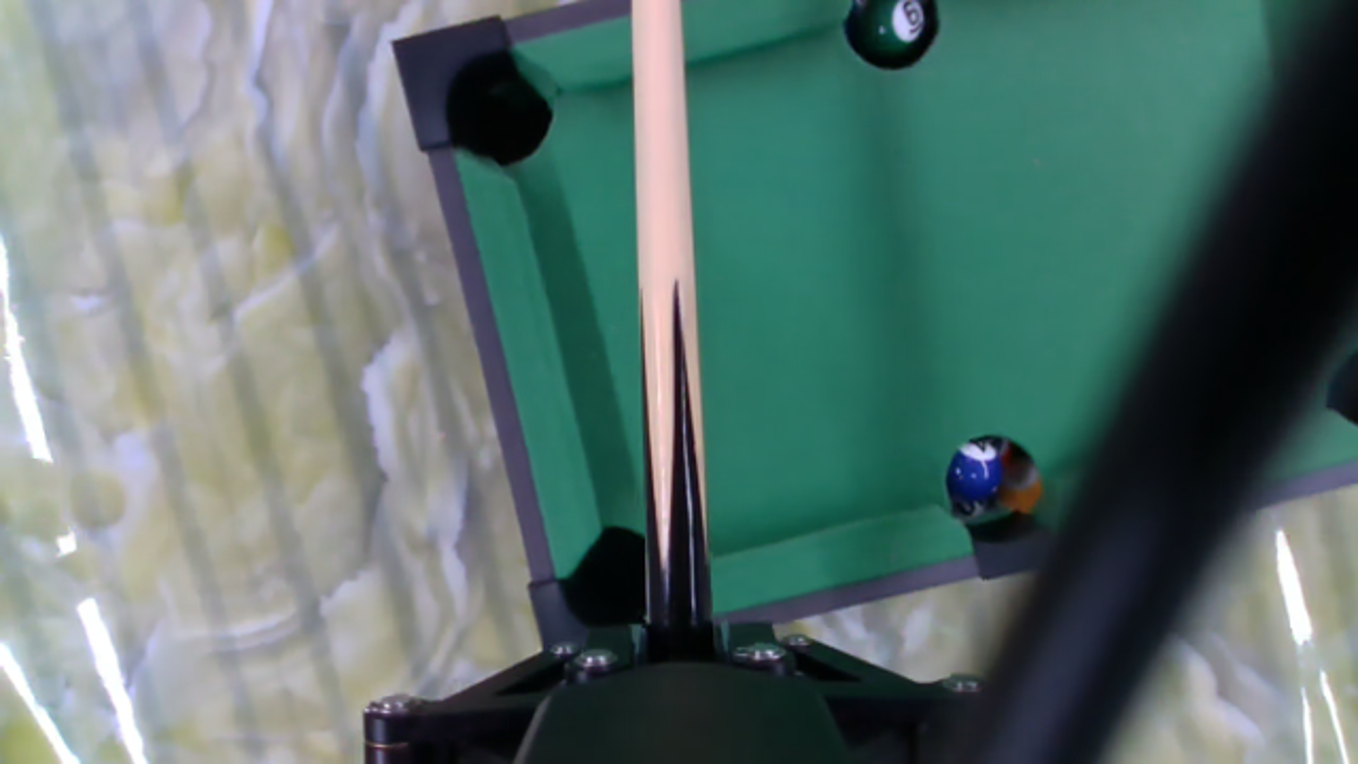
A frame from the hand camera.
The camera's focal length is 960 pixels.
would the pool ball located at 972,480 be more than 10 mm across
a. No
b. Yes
b
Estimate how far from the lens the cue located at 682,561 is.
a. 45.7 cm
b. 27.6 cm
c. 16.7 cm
c
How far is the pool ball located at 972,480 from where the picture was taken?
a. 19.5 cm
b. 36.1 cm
b
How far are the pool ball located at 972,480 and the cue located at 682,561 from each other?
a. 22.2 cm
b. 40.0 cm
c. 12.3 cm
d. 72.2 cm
a
